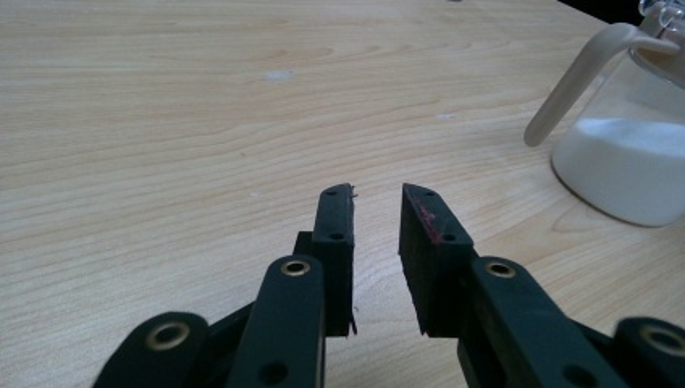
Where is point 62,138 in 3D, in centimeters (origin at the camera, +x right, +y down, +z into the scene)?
(-14.3, -2.9, 17.7)

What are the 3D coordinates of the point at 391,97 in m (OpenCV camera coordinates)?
(0.036, -0.072, 0.262)

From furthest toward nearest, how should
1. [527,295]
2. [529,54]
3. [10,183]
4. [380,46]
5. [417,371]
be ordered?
[529,54], [380,46], [10,183], [417,371], [527,295]

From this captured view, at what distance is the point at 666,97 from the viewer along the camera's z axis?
7.00 inches

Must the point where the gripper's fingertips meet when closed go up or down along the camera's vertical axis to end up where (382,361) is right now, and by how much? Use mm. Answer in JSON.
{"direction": "down", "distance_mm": 53}

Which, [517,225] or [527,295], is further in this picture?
[517,225]

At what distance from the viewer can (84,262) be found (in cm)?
13.4

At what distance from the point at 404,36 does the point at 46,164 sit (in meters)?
0.32

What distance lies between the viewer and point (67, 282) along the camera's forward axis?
0.13 m

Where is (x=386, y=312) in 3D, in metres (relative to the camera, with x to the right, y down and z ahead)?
(0.018, 0.047, 0.140)

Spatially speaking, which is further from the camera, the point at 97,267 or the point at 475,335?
the point at 97,267

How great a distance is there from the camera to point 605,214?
208mm

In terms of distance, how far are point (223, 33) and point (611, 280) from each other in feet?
1.03

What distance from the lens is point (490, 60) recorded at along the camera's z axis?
35.0 cm

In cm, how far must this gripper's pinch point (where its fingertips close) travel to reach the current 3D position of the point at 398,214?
6.9

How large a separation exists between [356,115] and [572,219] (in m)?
0.14

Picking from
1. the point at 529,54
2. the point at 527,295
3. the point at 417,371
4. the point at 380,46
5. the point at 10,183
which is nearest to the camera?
the point at 527,295

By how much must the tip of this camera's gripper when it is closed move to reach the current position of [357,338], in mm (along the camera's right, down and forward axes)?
(-4, 46, 17)

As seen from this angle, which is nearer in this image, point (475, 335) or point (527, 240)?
point (475, 335)

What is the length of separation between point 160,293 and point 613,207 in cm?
24.1

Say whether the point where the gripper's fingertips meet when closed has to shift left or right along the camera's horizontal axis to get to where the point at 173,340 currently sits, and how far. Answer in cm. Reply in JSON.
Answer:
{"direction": "left", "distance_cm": 3.6}

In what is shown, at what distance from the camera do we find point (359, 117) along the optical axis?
23.6 centimetres

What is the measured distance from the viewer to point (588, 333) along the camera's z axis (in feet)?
0.20

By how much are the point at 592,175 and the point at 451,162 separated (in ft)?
0.28

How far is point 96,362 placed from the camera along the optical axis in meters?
0.11

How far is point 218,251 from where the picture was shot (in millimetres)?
147

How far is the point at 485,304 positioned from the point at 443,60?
1.023ft
